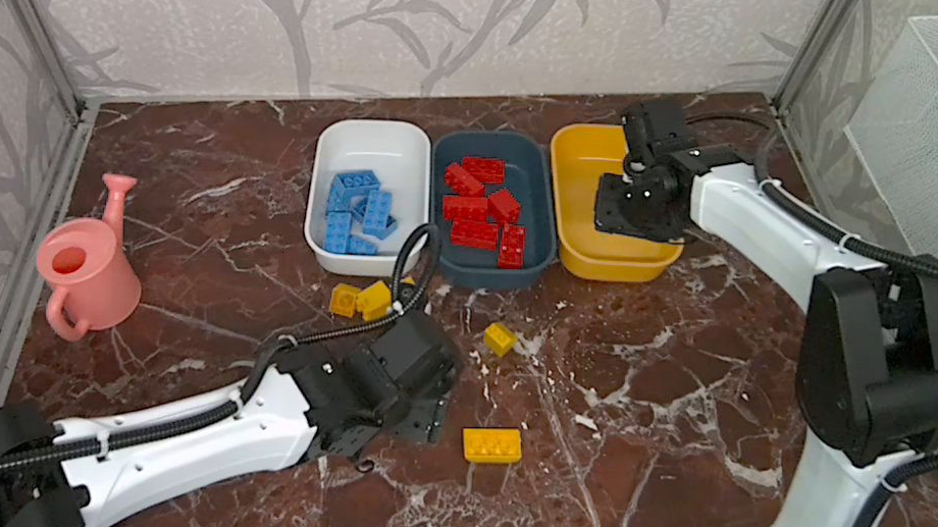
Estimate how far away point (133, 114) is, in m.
1.22
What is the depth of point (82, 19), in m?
1.14
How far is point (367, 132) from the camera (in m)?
1.11
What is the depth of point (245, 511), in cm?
83.2
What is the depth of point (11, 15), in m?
1.09
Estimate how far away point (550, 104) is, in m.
1.24
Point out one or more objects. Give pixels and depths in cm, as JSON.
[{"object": "small red lego brick", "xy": [504, 206], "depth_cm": 106.1}, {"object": "pink watering can", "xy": [97, 287], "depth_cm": 89.1}, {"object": "teal rectangular container", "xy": [528, 161], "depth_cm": 109.1}]
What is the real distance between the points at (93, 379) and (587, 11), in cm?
86.2
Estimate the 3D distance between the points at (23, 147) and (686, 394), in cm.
100.0
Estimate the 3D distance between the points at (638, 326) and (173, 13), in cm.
80.8
